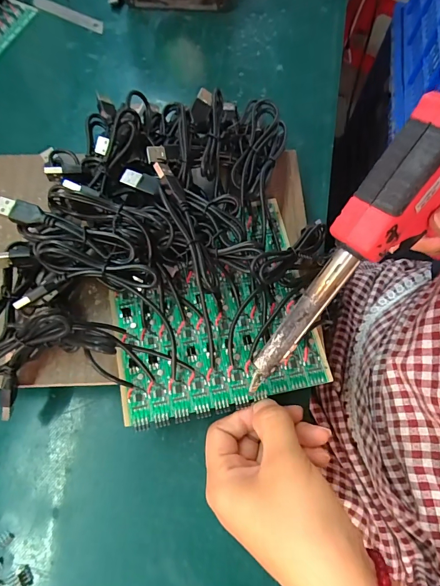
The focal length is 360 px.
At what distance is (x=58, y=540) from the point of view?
0.231 metres

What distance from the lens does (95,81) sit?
39.9 centimetres

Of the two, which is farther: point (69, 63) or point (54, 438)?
point (69, 63)

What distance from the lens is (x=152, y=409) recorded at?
234 mm

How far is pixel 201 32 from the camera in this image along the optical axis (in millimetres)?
431

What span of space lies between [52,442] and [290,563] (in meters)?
0.182

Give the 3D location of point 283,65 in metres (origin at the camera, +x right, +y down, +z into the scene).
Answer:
(0.071, -0.249, 0.417)

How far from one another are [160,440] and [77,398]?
71 mm

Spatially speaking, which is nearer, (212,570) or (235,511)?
(235,511)

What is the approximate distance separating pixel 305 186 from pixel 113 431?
27.2cm

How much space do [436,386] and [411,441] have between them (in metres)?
0.053

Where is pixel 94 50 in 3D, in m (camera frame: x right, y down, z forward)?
(-0.137, -0.262, 0.417)

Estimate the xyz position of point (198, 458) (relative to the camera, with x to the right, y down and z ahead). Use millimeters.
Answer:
(-16, 120, 253)

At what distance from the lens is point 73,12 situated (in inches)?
17.34

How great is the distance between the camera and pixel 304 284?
0.860 feet

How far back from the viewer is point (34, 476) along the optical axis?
0.812 feet

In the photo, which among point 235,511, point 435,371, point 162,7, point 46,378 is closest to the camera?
point 235,511

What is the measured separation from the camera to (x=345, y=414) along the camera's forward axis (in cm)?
34.5

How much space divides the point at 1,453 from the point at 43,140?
300 mm

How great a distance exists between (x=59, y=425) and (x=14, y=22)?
17.61 inches

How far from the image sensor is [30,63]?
41.0 centimetres

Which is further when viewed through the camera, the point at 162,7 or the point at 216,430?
the point at 162,7

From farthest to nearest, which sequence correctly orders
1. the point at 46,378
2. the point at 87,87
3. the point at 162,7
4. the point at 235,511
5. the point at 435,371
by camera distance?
the point at 162,7, the point at 87,87, the point at 46,378, the point at 435,371, the point at 235,511
